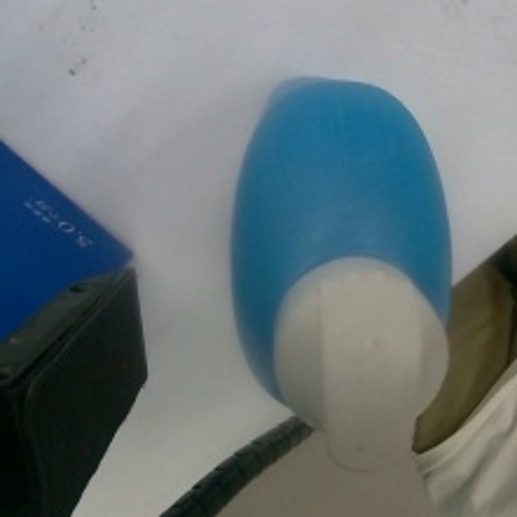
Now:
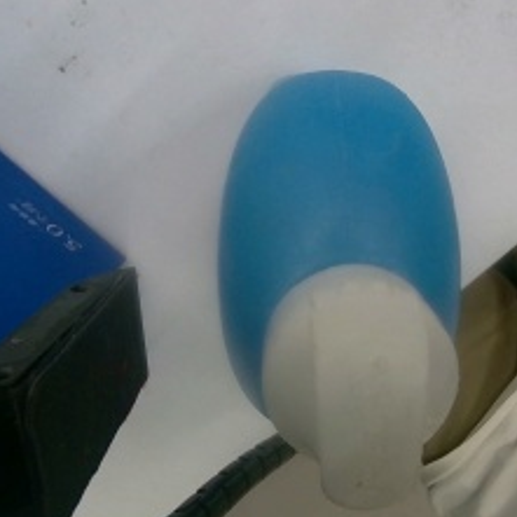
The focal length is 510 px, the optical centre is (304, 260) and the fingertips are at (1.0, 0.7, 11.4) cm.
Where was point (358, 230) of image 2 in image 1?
[359, 225]
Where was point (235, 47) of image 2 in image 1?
[238, 51]
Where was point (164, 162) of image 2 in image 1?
[171, 161]
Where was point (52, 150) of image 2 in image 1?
[62, 150]
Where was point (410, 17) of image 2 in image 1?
[406, 22]
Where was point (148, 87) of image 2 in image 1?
[155, 89]
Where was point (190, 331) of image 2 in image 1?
[201, 320]
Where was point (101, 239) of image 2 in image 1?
[110, 236]
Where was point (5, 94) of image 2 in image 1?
[17, 96]
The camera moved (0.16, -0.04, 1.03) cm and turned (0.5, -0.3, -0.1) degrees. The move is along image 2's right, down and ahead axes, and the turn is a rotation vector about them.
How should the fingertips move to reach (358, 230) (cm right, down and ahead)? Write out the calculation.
Match in image 1: (359, 225)
Lens distortion: small
With the camera's turn undone = (359, 225) rotated by (-0.5, 0.3, 0.1) degrees = (362, 230)
Parallax in x = 362 - 358 = 4 px, too small to triangulate
Depth by eye ≈ 12.2 cm
Right of the camera = (x - centre x) × depth / focal length = (358 - 304) × 12.2 / 510 = 1.3 cm
Down from the camera = (y - centre y) × depth / focal length = (230 - 260) × 12.2 / 510 = -0.7 cm
Offset = (right, down, depth) - fingertips = (1.3, -0.7, 12.2) - (1.0, 0.7, 11.4) = (0.3, -1.4, 0.8) cm
Between the fingers? maybe
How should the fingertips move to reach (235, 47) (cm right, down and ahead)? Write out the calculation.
Match in image 1: (238, 51)
Lens distortion: small
With the camera's turn undone = (238, 51) rotated by (-0.5, 0.3, 0.1) degrees = (241, 56)
Parallax in y = 56 - 47 = 9 px, too small to triangulate
Depth by eye ≈ 22.9 cm
Right of the camera = (x - centre x) × depth / focal length = (235 - 304) × 22.9 / 510 = -3.1 cm
Down from the camera = (y - centre y) × depth / focal length = (47 - 260) × 22.9 / 510 = -9.6 cm
Offset = (right, down, depth) - fingertips = (-3.1, -9.6, 22.9) - (1.0, 0.7, 11.4) = (-4.1, -10.3, 11.5) cm
Between the fingers? no
